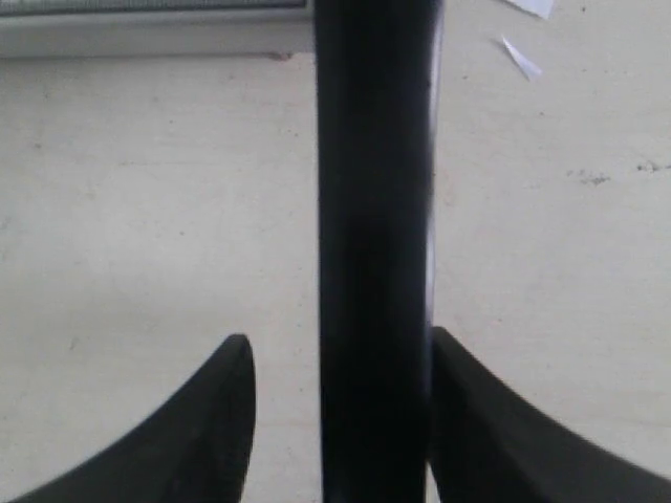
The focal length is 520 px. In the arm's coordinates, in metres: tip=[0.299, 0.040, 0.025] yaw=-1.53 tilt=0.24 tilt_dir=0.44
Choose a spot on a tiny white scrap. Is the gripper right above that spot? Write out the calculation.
Tiny white scrap: at (527, 67)
Going straight down, the gripper lands at: (340, 374)
Error right in the image ≈ 0.048 m
Error up in the image ≈ 0.076 m
Image right, in the arm's axes = (cos(yaw), sin(yaw)) = (cos(-1.53), sin(-1.53)) = (0.041, -0.999)
Image up, in the arm's axes = (-sin(yaw), cos(yaw)) = (0.999, 0.041)
Move = error right · image right + error up · image up = 0.048 · (0.041, -0.999) + 0.076 · (0.999, 0.041) = (0.078, -0.045) m
New position = tip + move = (0.299, 0.040) + (0.078, -0.045) = (0.377, -0.005) m
Length of the move = √(0.078² + (-0.045)²) = 0.090 m
Lined up (within 0.02 m)? 0.090 ≥ 0.02, so no
